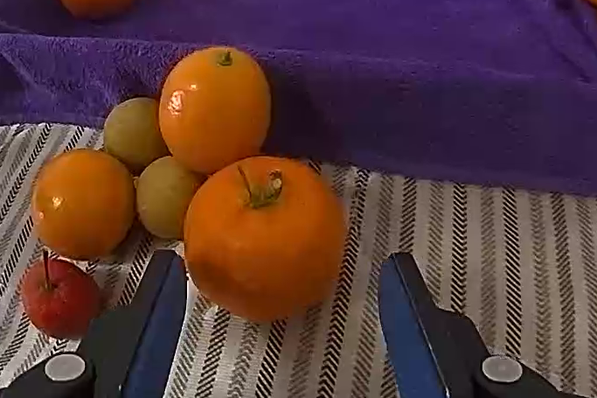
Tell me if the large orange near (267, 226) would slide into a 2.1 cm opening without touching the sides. No.
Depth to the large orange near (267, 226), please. Approx. 12.2 cm.
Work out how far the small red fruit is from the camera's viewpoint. Approx. 13.5 cm.
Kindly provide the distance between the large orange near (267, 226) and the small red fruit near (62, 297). Approx. 6.3 cm.
